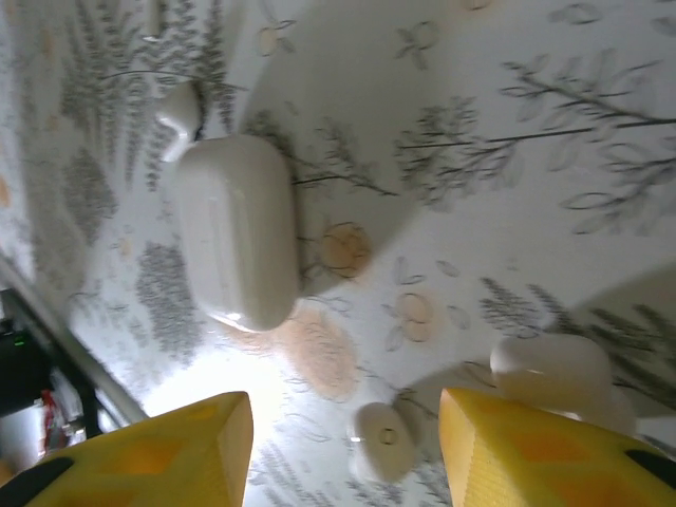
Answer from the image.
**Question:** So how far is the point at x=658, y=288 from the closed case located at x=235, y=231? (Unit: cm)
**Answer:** Close to 9.6 cm.

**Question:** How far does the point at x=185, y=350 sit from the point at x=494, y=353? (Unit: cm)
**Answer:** Somewhere around 15.0 cm.

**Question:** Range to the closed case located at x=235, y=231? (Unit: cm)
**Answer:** I'd estimate 11.4 cm.

